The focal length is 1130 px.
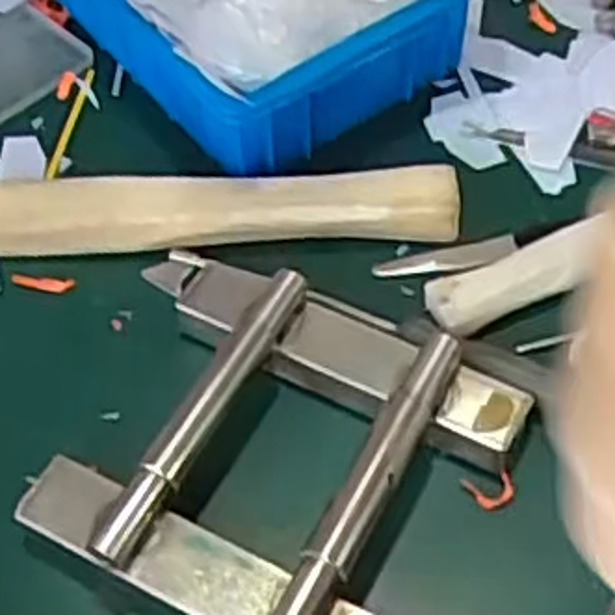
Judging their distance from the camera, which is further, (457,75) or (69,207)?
(457,75)

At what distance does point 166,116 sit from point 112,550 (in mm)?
303

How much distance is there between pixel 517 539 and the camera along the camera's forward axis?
22.01 inches

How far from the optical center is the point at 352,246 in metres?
0.662

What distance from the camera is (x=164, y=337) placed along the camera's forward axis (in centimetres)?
63.7

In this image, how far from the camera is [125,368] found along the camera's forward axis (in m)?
0.628

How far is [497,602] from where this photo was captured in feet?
1.767

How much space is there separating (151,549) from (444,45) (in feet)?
1.197

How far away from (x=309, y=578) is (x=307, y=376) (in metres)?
0.126

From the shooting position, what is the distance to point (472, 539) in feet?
1.829

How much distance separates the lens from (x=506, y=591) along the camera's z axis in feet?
1.777

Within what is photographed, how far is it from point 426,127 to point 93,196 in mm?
219

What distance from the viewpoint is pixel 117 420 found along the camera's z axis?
1.994 ft

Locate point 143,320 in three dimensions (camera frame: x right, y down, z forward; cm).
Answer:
(-9.3, 0.7, 64.4)

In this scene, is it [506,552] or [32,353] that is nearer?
[506,552]

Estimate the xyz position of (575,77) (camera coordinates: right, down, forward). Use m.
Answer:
(0.176, -0.151, 0.730)

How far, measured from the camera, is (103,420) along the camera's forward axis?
0.609 metres

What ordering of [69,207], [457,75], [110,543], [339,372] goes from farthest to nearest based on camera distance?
[457,75]
[69,207]
[339,372]
[110,543]

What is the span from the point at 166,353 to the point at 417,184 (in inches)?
6.87

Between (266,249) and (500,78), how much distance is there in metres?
0.211

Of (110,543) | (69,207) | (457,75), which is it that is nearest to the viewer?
(110,543)

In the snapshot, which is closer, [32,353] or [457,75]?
[32,353]

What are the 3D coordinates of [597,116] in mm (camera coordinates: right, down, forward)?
(185, -122, 713)
